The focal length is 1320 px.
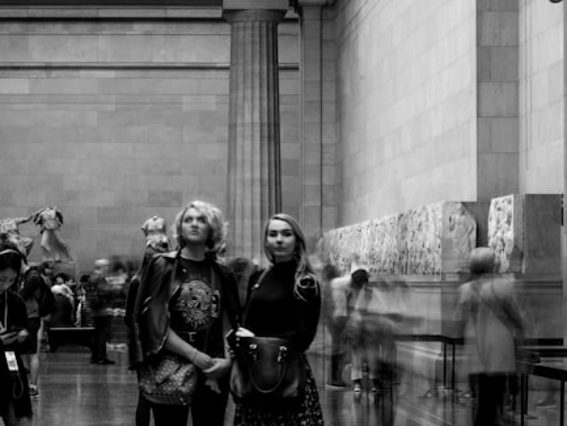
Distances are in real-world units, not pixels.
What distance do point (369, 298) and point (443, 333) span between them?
3205mm

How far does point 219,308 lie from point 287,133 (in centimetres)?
2622

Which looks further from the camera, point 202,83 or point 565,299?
point 202,83

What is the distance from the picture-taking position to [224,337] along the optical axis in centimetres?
666

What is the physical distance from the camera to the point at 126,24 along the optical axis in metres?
33.5

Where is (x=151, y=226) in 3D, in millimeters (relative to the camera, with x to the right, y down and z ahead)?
(-2371, 232, 23581)

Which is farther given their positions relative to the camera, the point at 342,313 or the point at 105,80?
the point at 105,80

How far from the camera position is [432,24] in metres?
21.0

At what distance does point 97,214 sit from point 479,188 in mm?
17059

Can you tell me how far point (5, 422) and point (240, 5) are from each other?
23.9m

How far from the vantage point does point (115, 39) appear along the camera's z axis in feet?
110

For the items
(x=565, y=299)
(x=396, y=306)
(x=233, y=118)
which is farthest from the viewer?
(x=233, y=118)

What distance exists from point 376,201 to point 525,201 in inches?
401

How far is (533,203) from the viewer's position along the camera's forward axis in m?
15.9

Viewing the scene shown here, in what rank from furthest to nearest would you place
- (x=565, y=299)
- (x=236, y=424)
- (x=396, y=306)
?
(x=396, y=306) > (x=565, y=299) > (x=236, y=424)

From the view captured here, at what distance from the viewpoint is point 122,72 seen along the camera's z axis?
111ft

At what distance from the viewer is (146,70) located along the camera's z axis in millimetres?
33770

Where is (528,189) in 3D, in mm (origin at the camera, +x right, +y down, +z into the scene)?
(3208, -300, 17726)

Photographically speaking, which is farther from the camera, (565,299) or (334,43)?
(334,43)

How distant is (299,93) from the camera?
107 feet

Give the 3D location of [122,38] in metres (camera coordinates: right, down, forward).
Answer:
(-4.11, -4.43, 33.67)

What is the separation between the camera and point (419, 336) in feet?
51.3

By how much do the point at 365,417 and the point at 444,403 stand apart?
215cm
